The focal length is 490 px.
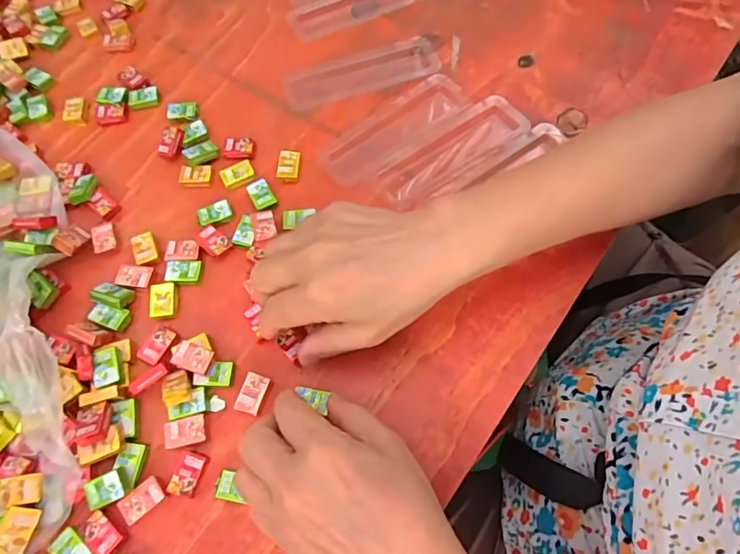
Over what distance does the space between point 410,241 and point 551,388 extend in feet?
0.606

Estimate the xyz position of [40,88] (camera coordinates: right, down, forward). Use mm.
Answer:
(-301, -172, 452)

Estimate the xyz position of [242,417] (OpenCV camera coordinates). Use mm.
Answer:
(-83, 92, 319)

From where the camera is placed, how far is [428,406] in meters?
0.316

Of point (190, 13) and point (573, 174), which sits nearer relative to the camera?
point (573, 174)

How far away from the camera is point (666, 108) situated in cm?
28.7

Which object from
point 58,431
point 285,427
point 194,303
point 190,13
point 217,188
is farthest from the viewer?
point 190,13

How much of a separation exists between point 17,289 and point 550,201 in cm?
32.9

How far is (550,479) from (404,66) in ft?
1.173

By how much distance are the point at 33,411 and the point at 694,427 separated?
1.176 ft

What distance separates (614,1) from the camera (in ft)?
1.500

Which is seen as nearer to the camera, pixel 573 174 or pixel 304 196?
pixel 573 174

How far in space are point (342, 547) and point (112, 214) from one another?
30.7 cm

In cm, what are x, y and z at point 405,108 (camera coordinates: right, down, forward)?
(3.1, -14.6, 42.1)

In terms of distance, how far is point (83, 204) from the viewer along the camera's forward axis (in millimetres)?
397

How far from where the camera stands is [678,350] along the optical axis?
0.251 meters

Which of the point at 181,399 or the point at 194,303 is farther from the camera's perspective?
the point at 194,303

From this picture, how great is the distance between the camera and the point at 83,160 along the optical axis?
0.417 metres

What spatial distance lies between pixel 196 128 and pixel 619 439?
0.394m

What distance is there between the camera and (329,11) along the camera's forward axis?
474 millimetres

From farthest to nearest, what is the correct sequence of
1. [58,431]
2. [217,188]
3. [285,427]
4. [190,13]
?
[190,13] > [217,188] > [58,431] > [285,427]

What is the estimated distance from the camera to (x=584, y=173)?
28.2cm

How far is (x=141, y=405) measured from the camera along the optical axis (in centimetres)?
33.0
